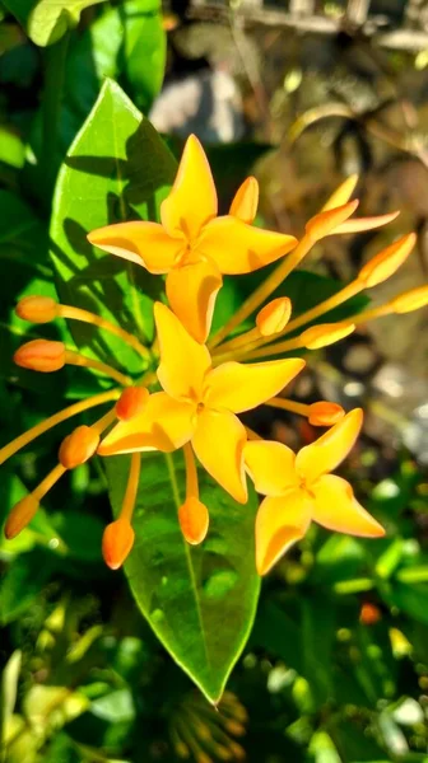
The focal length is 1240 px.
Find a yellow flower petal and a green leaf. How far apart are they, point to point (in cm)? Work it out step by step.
Yellow flower petal: at (190, 193), depth: about 17.0 cm
Green leaf: at (105, 197), depth: about 18.7 cm
Difference in the image plane: about 1.3 cm
Depth difference = 18.7 - 17.0 = 1.7 cm
Straight-line distance = sqrt(difference in the image plane^2 + depth difference^2) = sqrt(1.3^2 + 1.7^2) = 2.1 cm
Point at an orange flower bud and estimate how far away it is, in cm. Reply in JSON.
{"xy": [325, 335], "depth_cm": 18.0}
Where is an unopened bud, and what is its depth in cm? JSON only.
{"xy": [387, 261], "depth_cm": 18.1}
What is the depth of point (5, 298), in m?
0.203
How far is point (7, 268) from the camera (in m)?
0.202
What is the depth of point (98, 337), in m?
0.197
